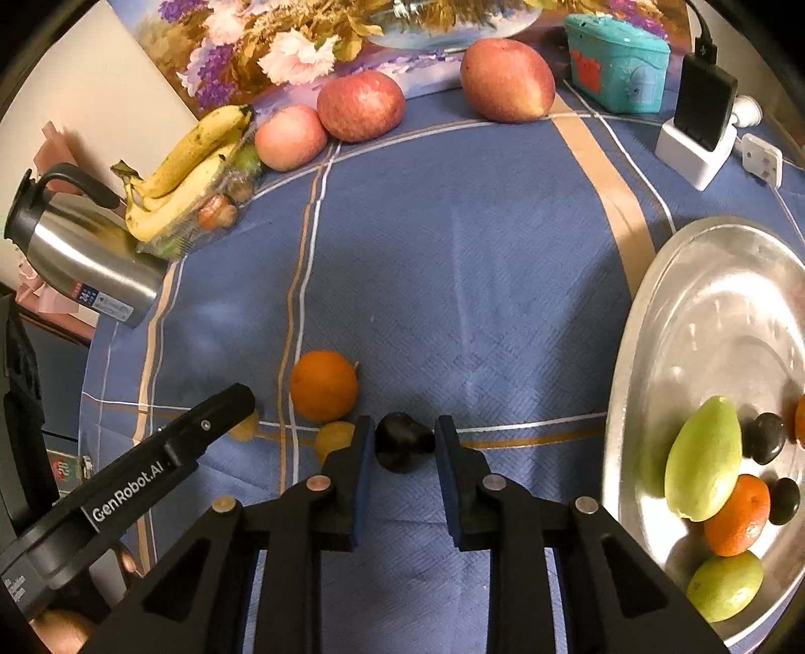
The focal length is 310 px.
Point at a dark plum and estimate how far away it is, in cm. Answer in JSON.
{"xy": [401, 447], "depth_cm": 12.1}
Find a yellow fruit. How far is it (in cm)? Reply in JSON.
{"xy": [334, 439], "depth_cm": 13.7}
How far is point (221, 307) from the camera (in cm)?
22.7
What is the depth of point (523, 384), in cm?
13.1
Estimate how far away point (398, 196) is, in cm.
19.2
